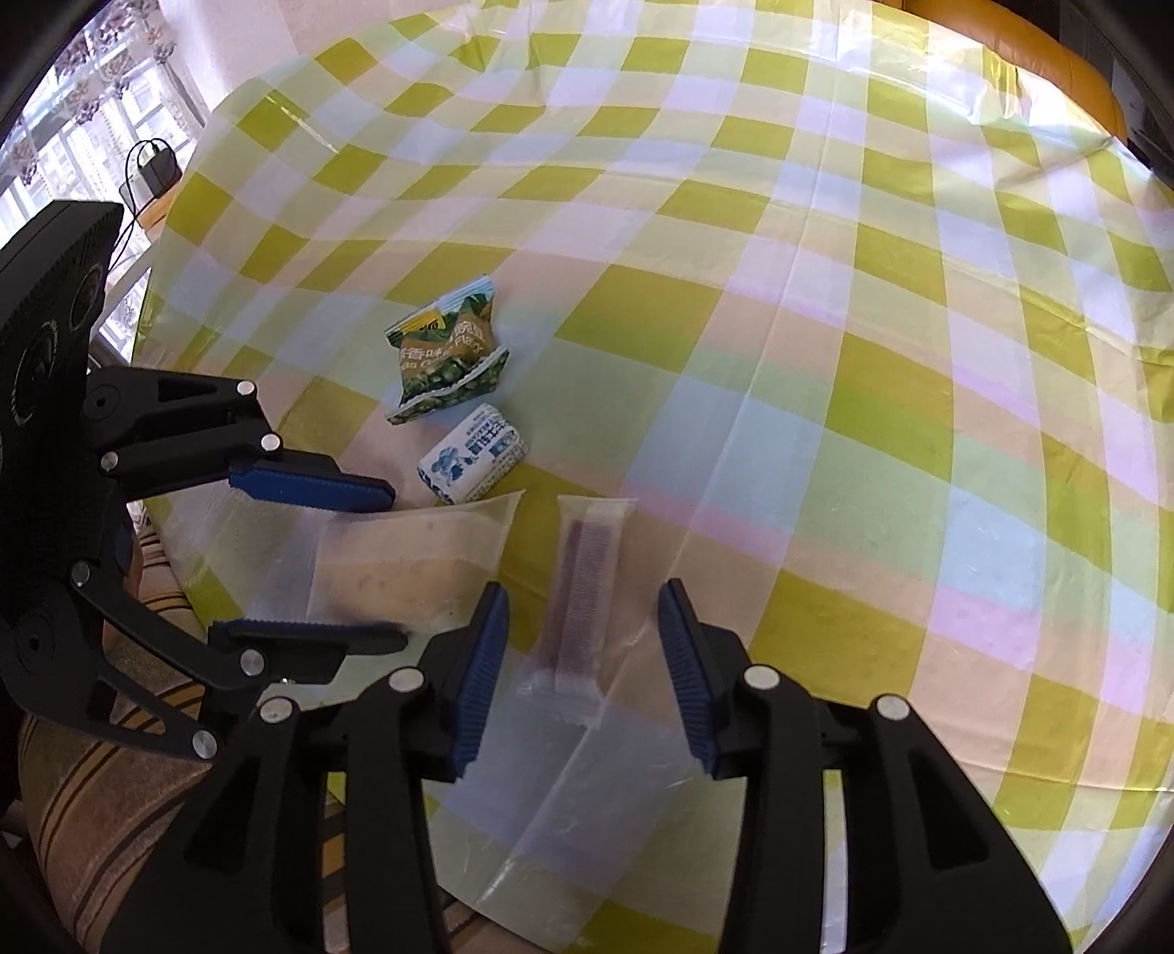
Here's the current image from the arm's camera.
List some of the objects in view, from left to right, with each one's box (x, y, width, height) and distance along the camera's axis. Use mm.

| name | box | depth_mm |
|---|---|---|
| green snack packet | [386, 276, 123, 148] | 157 |
| blue white wrapped candy | [418, 404, 109, 99] | 142 |

